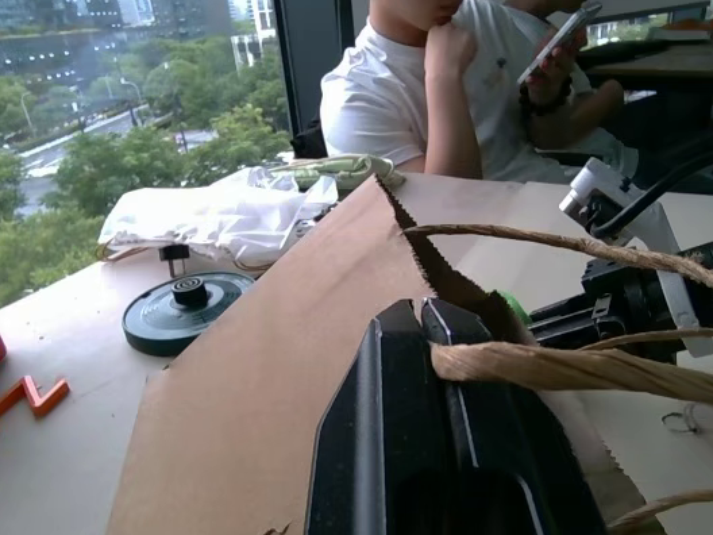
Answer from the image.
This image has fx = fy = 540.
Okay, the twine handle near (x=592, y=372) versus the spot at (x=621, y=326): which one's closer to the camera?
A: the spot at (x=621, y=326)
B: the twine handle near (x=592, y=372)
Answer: B: the twine handle near (x=592, y=372)
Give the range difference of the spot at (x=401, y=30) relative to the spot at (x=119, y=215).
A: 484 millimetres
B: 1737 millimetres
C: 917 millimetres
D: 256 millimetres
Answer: D: 256 millimetres
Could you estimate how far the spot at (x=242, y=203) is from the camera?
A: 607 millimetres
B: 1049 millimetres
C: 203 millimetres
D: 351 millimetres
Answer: A: 607 millimetres
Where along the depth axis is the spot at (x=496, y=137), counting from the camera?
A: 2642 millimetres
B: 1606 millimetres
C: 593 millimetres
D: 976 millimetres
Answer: D: 976 millimetres
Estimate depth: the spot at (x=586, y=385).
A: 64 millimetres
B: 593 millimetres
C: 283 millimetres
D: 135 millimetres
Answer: A: 64 millimetres
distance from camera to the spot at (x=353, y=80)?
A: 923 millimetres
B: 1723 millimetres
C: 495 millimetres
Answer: A: 923 millimetres
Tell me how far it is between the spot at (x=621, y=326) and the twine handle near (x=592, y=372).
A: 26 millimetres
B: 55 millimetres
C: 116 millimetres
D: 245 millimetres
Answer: D: 245 millimetres
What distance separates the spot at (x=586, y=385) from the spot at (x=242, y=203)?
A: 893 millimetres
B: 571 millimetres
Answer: B: 571 millimetres
